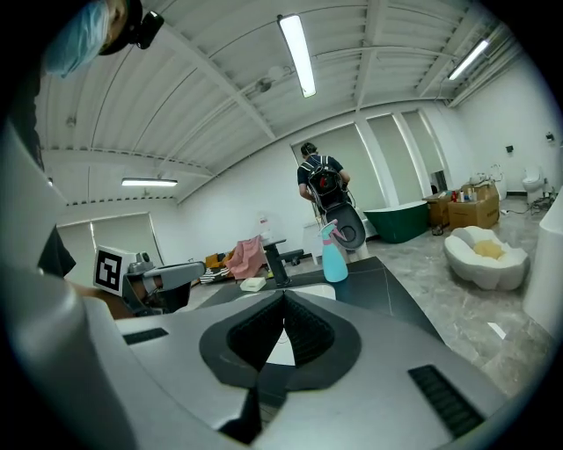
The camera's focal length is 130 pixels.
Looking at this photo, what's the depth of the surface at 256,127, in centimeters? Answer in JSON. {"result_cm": 229.8}
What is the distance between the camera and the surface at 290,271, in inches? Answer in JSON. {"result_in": 105.4}
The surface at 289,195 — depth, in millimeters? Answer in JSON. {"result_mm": 2879}
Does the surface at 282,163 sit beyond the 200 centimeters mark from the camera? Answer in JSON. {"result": true}
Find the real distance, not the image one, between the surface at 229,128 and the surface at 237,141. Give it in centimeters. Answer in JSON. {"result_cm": 48.9}
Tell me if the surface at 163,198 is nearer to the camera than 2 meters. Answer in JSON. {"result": false}
